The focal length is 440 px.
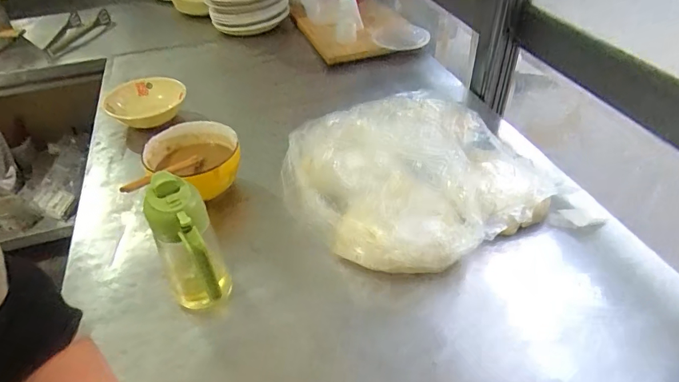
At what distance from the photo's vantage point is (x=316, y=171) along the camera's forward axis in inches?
27.34

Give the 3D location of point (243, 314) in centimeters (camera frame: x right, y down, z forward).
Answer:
(-12.2, 15.6, 55.8)

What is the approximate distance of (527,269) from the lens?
0.615 metres

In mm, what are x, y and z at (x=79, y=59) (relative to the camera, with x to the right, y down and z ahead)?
(-687, -348, 1163)

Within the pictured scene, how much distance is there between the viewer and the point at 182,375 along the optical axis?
0.501 meters

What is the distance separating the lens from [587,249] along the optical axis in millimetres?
630

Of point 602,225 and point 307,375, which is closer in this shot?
point 307,375

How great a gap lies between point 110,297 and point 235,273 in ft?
0.535

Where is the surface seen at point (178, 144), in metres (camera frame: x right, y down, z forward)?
(-0.281, -0.080, 0.764)

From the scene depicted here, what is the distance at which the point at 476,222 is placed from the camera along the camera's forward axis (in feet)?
1.995

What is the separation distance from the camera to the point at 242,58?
1.100 meters

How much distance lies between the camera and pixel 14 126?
1.641m

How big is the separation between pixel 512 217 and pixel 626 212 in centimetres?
25.3

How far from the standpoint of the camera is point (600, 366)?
0.498 m

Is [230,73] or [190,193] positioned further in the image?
[230,73]

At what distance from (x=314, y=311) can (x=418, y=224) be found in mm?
181

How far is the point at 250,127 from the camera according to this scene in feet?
2.950

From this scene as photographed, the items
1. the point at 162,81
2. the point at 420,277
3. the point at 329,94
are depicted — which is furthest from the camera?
the point at 329,94

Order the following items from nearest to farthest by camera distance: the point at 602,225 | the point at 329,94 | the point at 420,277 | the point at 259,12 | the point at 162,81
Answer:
the point at 420,277, the point at 602,225, the point at 162,81, the point at 329,94, the point at 259,12

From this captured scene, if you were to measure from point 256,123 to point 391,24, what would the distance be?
0.526 metres

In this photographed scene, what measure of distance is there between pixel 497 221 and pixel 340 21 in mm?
733

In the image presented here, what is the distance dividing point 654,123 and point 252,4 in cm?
93.4

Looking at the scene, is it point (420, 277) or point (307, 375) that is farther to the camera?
point (420, 277)
